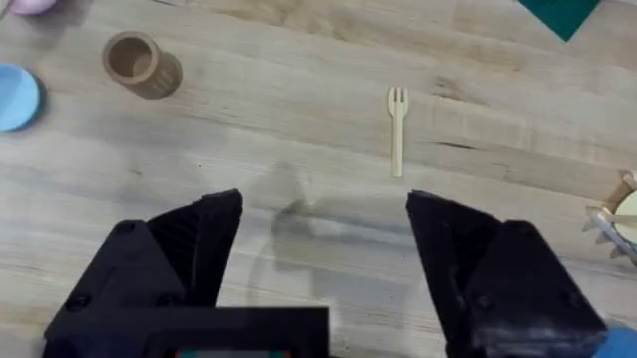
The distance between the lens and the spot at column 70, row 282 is 0.41 m.
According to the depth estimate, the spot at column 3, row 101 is 0.42 m from the camera.
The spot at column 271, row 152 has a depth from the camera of 0.44 m.
